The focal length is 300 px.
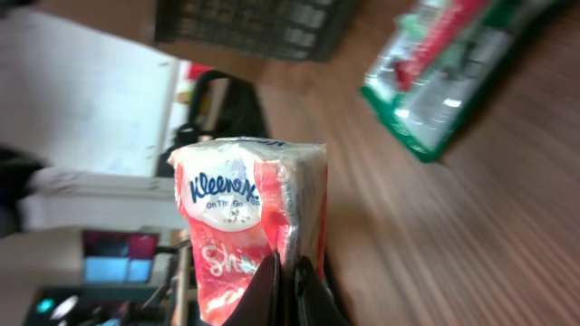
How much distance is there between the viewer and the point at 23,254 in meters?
3.10

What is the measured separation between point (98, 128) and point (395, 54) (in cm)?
302.4

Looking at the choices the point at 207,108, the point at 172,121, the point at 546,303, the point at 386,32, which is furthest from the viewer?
the point at 172,121

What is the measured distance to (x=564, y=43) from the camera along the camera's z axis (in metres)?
0.20

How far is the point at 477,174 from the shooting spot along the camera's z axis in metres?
0.24

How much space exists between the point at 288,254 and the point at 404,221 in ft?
0.81

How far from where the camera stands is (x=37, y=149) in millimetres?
2693

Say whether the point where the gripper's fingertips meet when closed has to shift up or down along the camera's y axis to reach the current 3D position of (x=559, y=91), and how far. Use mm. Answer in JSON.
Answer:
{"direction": "up", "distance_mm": 84}

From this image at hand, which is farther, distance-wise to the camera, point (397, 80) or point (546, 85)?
point (397, 80)

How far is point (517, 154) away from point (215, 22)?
39.0cm

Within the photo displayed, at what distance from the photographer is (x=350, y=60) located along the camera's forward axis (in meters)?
0.45

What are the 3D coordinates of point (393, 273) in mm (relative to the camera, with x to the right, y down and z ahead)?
(110, 115, 301)

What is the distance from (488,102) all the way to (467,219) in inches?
3.89

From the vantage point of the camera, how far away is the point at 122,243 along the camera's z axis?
152.8cm

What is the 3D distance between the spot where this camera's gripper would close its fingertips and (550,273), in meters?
0.20

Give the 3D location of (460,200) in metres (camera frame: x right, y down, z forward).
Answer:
(0.149, 0.033, 0.250)

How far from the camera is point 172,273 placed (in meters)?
1.65

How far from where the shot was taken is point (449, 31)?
0.23m

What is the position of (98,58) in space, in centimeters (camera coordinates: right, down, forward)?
(-156.0, -86.0, 240.7)

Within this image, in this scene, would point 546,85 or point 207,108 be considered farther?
point 207,108

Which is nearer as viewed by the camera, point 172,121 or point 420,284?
point 420,284

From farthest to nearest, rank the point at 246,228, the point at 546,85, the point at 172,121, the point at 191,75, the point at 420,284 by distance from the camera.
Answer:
the point at 172,121 → the point at 191,75 → the point at 420,284 → the point at 546,85 → the point at 246,228

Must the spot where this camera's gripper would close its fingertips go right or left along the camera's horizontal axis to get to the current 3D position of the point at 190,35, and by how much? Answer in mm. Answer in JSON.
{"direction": "left", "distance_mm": 139}

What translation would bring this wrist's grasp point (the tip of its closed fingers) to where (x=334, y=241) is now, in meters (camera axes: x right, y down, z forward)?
(0.066, 0.074, 0.310)

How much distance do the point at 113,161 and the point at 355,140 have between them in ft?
10.09

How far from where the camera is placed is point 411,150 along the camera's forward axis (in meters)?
0.29

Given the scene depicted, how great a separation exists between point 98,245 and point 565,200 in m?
1.84
